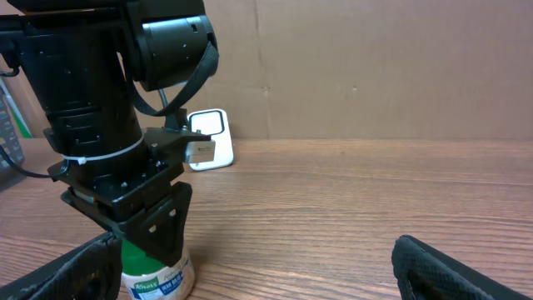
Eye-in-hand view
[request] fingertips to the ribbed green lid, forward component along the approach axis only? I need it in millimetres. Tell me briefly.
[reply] Something like 97 mm.
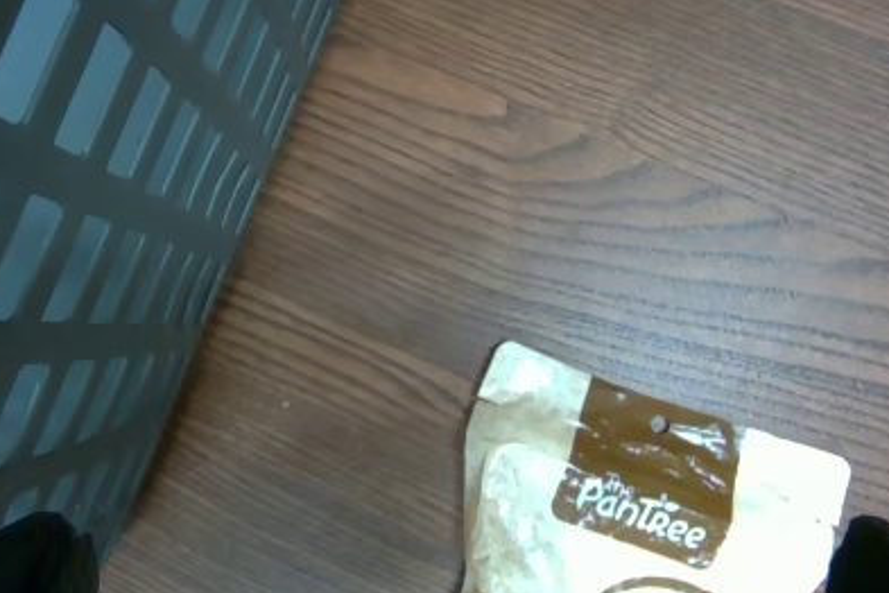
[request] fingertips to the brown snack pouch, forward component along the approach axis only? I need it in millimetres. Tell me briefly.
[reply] Something like 159 mm.
